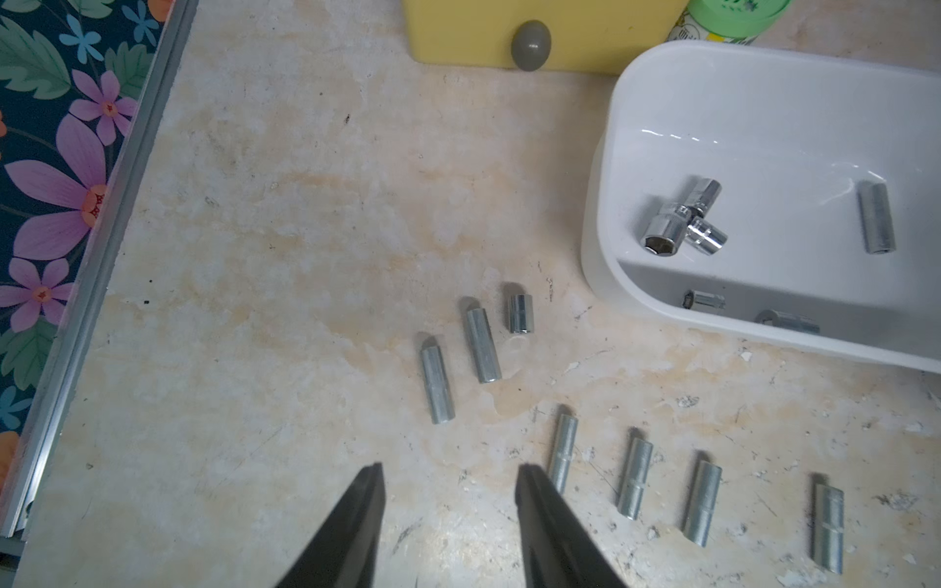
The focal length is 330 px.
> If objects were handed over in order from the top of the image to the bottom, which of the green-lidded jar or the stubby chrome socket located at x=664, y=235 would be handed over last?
The stubby chrome socket
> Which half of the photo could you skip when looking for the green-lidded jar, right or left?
Left
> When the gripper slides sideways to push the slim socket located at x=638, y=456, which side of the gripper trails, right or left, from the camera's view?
Left
